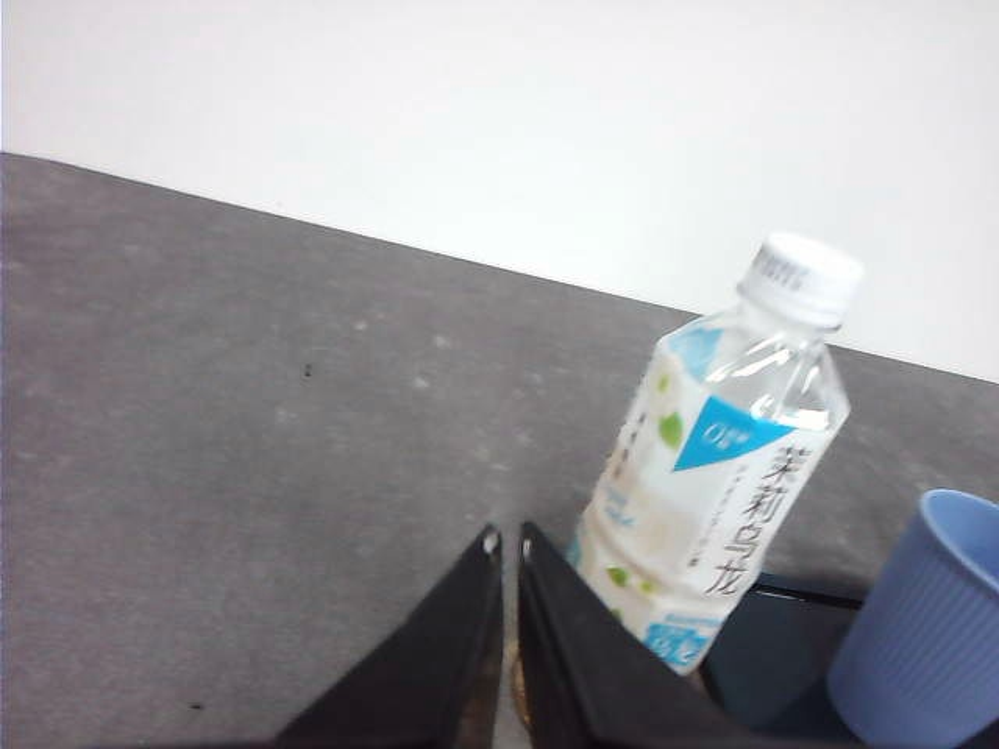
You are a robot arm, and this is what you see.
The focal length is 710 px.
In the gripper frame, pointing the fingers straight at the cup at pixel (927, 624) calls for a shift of 17.4 cm right and 13.2 cm down.
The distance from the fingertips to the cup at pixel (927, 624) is 25.8 cm.
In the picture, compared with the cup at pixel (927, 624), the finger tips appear higher.
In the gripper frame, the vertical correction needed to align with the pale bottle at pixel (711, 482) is 3.5 cm down.
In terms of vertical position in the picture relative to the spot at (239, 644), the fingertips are further up.
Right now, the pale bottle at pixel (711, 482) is 11.0 cm from the gripper tips.
